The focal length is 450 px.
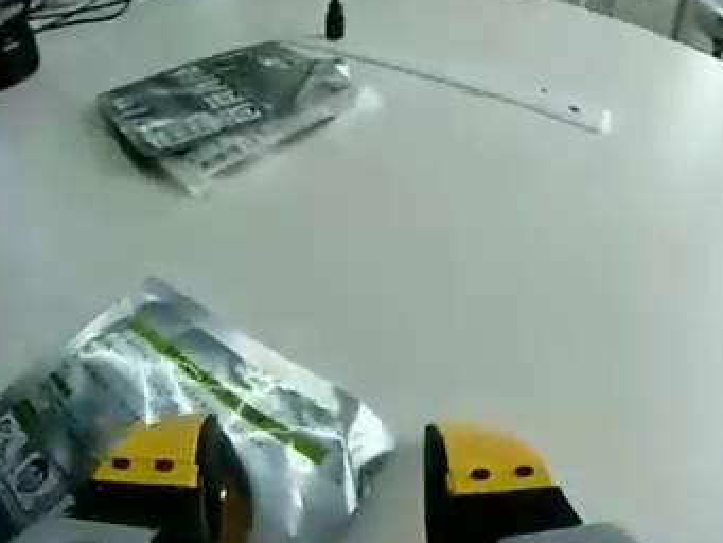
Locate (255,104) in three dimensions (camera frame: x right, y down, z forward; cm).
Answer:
(-6.4, -9.9, 25.2)

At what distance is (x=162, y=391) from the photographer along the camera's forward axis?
0.13 metres

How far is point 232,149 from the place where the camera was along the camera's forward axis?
0.23 metres

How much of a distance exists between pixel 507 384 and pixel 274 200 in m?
0.13

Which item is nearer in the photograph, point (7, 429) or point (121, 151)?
point (7, 429)

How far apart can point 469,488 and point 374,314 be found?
9.2 cm

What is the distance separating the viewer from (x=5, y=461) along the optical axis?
102 millimetres

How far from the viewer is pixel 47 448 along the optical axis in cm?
10.9

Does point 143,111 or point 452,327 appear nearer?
point 452,327

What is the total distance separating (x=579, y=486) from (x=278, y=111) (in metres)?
0.24

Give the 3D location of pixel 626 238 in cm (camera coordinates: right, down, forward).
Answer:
(13.7, -1.2, 20.3)

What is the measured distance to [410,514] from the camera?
0.379ft

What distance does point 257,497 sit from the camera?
0.364 feet

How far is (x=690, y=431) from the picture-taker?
12.8 centimetres

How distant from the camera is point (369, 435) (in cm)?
13.0

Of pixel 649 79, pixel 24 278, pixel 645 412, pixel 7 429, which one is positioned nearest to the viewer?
pixel 7 429

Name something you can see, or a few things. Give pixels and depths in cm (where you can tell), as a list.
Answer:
- white table (590, 257): 19.3 cm
- silver pouch (145, 416)

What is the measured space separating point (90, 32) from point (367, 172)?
46.6cm
